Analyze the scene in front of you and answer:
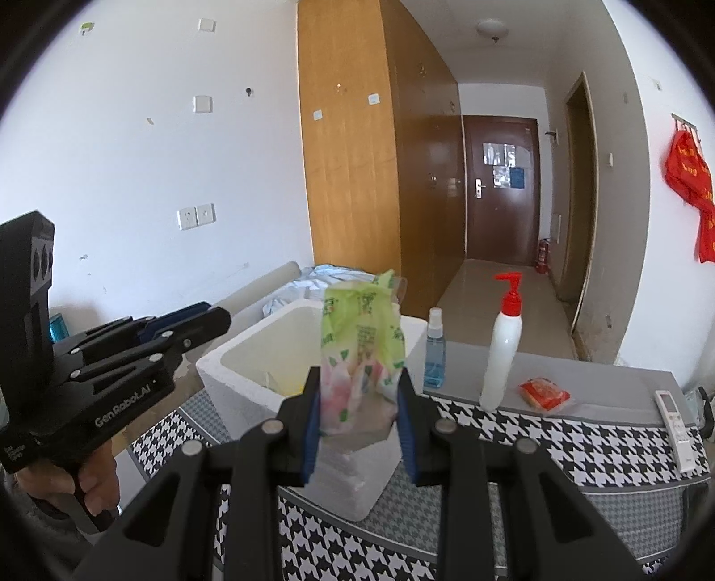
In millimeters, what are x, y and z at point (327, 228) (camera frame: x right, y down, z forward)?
(-182, -452, 1584)

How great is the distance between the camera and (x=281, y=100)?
3.880ft

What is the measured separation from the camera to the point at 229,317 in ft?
0.549

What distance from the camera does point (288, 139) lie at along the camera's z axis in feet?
4.327

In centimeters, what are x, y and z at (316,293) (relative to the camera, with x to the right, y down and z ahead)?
(-21.9, -5.6, 142.9)

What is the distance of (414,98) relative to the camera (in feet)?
4.354

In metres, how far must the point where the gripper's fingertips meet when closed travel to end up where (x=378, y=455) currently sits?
0.125

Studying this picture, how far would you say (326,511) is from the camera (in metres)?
0.233

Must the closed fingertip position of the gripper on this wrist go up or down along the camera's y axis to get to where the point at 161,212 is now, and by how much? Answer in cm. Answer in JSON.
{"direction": "up", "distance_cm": 39.6}

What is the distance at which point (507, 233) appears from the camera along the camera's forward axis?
125.69 inches

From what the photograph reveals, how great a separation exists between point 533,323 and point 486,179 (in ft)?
7.004

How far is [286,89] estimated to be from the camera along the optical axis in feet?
3.874

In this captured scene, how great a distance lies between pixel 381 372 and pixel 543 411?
1.163ft

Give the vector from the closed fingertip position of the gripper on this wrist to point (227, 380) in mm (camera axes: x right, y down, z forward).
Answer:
(-112, 28, 79)

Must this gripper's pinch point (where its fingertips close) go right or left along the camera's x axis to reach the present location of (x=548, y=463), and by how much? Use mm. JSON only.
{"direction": "right", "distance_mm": 54}

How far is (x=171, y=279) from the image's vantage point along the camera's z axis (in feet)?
3.042

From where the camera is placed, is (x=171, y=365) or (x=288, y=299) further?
(x=288, y=299)

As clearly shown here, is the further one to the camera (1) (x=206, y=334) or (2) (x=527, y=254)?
(2) (x=527, y=254)

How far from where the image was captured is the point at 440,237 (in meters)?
2.182

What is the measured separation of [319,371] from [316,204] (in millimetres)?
1587

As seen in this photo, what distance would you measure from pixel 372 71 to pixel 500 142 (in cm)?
260.3

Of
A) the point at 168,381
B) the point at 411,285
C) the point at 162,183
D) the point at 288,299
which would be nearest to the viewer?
the point at 168,381

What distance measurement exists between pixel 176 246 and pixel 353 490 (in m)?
1.111

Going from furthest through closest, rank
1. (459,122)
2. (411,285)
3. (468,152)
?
(468,152)
(459,122)
(411,285)

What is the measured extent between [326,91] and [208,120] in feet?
2.292

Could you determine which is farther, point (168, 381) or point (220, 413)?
point (220, 413)

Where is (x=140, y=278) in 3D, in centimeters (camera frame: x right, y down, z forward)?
(-83.3, -9.9, 80.0)
